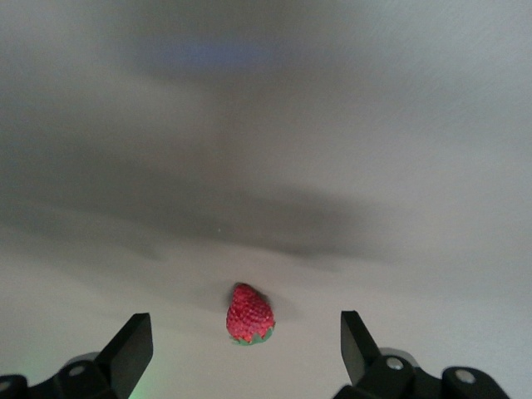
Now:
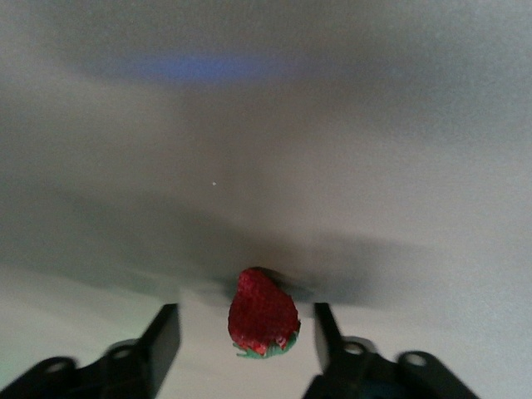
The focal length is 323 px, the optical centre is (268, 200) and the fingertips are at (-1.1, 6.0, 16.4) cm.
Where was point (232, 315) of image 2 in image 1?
[229, 316]
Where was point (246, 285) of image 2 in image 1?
[239, 296]
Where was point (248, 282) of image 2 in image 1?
[241, 294]
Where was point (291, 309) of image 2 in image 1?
[269, 312]
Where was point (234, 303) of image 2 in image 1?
[231, 308]
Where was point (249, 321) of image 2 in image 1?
[241, 321]
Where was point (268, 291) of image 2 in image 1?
[254, 300]
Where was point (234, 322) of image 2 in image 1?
[231, 320]
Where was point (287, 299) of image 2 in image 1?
[266, 305]
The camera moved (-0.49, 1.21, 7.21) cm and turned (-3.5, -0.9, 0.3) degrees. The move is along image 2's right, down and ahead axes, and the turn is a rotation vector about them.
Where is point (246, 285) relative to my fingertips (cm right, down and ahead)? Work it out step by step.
Same point in image 1: (239, 296)
Lens distortion: small
With the camera's turn undone = (239, 296) rotated by (3.5, 0.9, -0.3) degrees = (245, 275)
Disparity in y = 275 - 285 = -10 px
Pixels from centre = 275 - 200 = 75 px
Depth = (focal length · move down - pixels from centre · move ahead) / disparity = (323 · 1.21 - 75 · 7.21) / (-10) = (390.83 - 540.75) / (-10) = -149.92 / (-10) = 15.0 cm
Right of the camera = (x - centre x) · depth / focal length = (246 - 268) · 15.0 / 323 = -1.0 cm
Down from the camera = (y - centre y) · depth / focal length = (285 - 200) · 15.0 / 323 = 3.9 cm
Offset = (right, down, depth) - fingertips = (-1.0, 3.9, 15.0) - (-1.1, 6.0, 16.4) = (0.1, -2.1, -1.4) cm
Would the fingertips close on that exact spot? no
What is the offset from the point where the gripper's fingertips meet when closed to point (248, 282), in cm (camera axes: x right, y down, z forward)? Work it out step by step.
Same point in image 1: (241, 294)
Lens distortion: small, but the parallax is too slight for a reliable depth
Depth by eye ≈ 14.5 cm
Right of the camera = (x - centre x) · depth / focal length = (248 - 268) · 14.5 / 323 = -0.9 cm
Down from the camera = (y - centre y) · depth / focal length = (282 - 200) · 14.5 / 323 = 3.7 cm
Offset = (right, down, depth) - fingertips = (-0.9, 3.7, 14.5) - (-1.1, 6.0, 16.4) = (0.2, -2.3, -1.9) cm
Would the fingertips close on that exact spot? no
